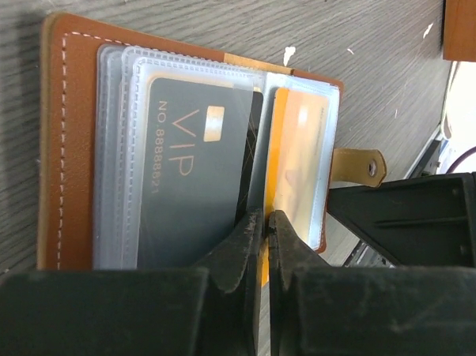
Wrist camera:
How far from the tips of my gripper is the black VIP card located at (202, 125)? I need it in cm. Use a full sentence.

The black VIP card is located 5.8 cm from the end effector's fingertips.

How far from the tips of my gripper is the brown card holder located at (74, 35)? I need it in cm. Use a full sentence.

The brown card holder is located 9.7 cm from the end effector's fingertips.

